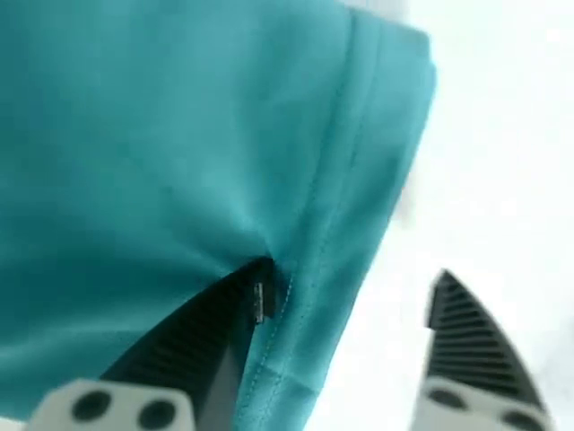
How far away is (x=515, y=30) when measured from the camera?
0.112 metres

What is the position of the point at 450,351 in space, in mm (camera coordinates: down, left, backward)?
(32, -38, -92)

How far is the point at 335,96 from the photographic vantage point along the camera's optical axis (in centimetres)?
11.1

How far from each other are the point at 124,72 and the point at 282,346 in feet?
0.332

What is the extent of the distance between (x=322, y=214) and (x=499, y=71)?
0.214 ft

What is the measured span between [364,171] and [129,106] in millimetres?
69

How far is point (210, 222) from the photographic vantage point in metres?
0.128

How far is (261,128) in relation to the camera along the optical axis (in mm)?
117

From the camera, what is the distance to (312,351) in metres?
0.147

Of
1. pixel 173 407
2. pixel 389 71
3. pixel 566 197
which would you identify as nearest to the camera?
pixel 173 407

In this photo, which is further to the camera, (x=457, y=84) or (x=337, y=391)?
(x=337, y=391)

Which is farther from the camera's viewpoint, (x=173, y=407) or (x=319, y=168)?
(x=319, y=168)

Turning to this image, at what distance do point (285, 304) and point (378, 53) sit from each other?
84 millimetres

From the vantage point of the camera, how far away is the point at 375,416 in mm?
186

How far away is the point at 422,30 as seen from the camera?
4.41 inches

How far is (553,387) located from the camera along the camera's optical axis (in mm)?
172

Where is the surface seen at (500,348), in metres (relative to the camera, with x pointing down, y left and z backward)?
(0.031, -0.049, -0.092)
